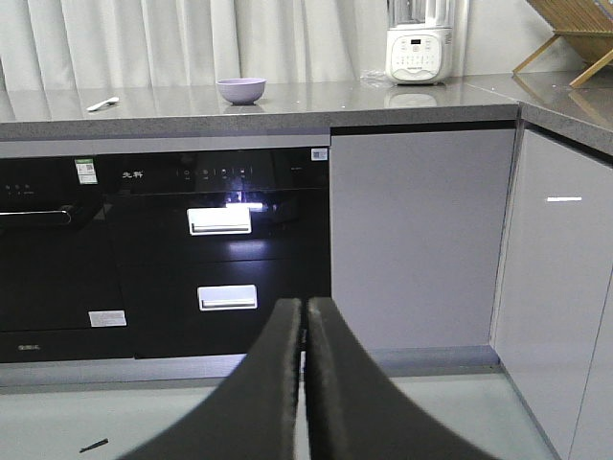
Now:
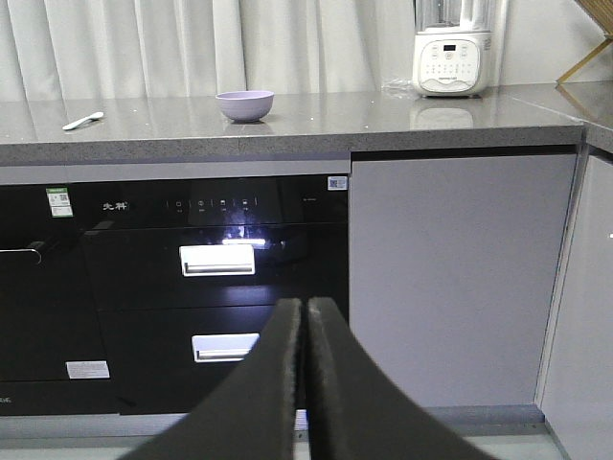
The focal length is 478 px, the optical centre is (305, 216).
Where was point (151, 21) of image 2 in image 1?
[156, 19]
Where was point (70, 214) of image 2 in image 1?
[95, 181]
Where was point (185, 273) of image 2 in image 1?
[192, 232]
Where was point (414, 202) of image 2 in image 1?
[383, 170]
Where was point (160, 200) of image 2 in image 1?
[171, 169]
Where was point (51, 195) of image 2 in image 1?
[79, 165]
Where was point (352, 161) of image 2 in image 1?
[332, 135]
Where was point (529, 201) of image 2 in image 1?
[477, 168]
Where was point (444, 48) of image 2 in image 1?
[411, 42]
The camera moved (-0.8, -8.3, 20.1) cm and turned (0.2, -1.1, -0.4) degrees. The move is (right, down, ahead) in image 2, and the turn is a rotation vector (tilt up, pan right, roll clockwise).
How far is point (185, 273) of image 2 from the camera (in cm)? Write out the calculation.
In image 1: (192, 232)
Lens distortion: small
With the camera's turn undone = (192, 232) rotated by (-0.2, 1.1, 0.4) degrees = (202, 233)
Disparity in y = 233 − 273 = -40 px
Pixels from centre = 233 − 216 = 17 px
Depth = (focal length × move down − pixels from centre × move ahead) ÷ disparity = (478 × (-8.3) − 17 × 20.1) ÷ (-40) = (-3967.4 − 341.7) ÷ (-40) = -4309.1 ÷ (-40) = 107.7 cm
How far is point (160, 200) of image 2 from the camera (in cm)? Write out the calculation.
In image 1: (171, 169)
Lens distortion: small
With the camera's turn undone = (171, 169) rotated by (-0.2, 1.1, 0.4) degrees = (181, 170)
Disparity in y = 170 − 200 = -30 px
Pixels from centre = 170 − 216 = -46 px
Depth = (focal length × move down − pixels from centre × move ahead) ÷ disparity = (478 × (-8.3) − (-46) × 20.1) ÷ (-30) = (-3967.4 − (-924.6)) ÷ (-30) = -3042.8 ÷ (-30) = 101.4 cm
